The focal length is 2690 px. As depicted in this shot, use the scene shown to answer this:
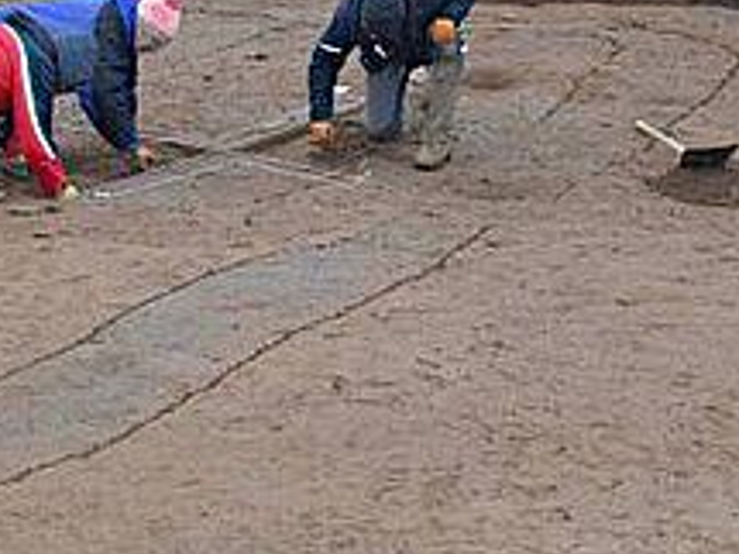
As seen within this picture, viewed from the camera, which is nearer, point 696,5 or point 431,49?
point 431,49

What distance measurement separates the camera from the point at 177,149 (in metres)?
10.6

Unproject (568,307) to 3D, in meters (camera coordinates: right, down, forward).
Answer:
(0.62, 0.10, 8.64)

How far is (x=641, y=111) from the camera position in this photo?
1155 cm

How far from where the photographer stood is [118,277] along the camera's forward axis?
8759 mm

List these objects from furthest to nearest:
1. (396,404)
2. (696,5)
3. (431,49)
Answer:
(696,5) > (431,49) > (396,404)

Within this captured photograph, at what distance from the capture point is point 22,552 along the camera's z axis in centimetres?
645

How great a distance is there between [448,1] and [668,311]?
2.17 m

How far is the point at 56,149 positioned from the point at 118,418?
3.19 metres

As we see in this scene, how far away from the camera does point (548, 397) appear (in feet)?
25.3

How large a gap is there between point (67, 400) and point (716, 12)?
272 inches

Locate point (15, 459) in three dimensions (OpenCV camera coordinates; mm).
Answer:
(-939, 487, 7121)

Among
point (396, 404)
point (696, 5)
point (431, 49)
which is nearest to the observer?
point (396, 404)

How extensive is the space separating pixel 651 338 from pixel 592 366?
1.21ft

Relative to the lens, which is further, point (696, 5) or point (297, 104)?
point (696, 5)

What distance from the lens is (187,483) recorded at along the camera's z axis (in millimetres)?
6933

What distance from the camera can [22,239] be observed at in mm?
9252

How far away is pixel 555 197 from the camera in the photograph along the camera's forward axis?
10.2 m

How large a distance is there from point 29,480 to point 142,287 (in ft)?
5.77

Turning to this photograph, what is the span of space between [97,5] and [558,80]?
9.50 ft

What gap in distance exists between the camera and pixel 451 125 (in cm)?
1057

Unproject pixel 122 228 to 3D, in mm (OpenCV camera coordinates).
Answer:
(-869, -168, 9456)

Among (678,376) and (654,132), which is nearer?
(678,376)
